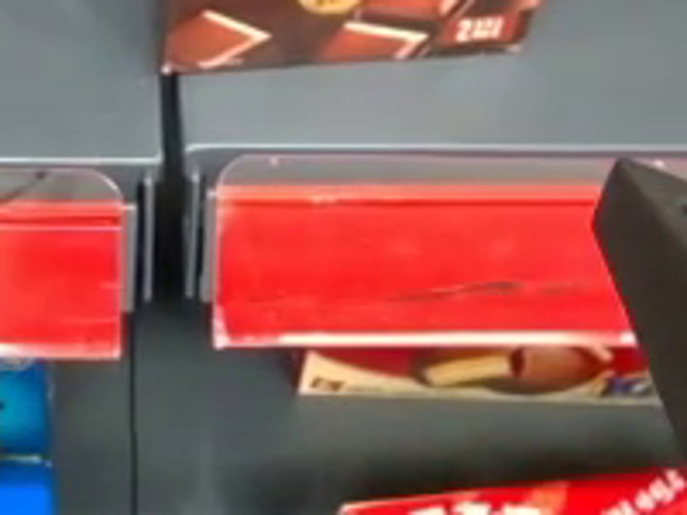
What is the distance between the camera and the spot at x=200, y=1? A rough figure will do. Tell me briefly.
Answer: The z-distance from the camera to the spot at x=200, y=1 is 27 centimeters.
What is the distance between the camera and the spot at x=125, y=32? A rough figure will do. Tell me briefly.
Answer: The z-distance from the camera to the spot at x=125, y=32 is 30 centimeters.
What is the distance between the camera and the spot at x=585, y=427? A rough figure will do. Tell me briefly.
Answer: The z-distance from the camera to the spot at x=585, y=427 is 77 centimeters.
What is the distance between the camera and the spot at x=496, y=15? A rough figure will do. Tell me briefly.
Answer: The z-distance from the camera to the spot at x=496, y=15 is 31 centimeters.
